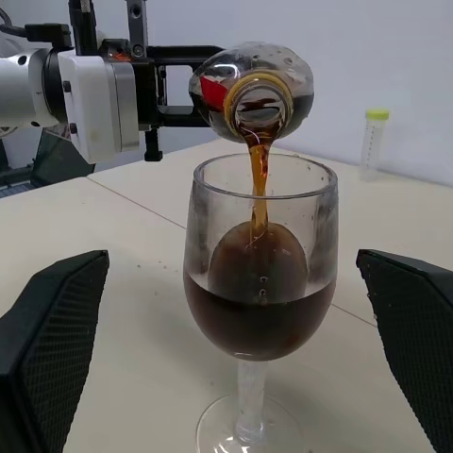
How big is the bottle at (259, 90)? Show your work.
Physical span ≈ 5.8 cm
Endpoints: (191, 97), (312, 86)
Span in pixels = √((312 - 191)² + (97 - 86)²) = 121 px
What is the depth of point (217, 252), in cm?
15.7
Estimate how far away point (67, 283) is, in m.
0.073
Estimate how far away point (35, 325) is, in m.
0.062
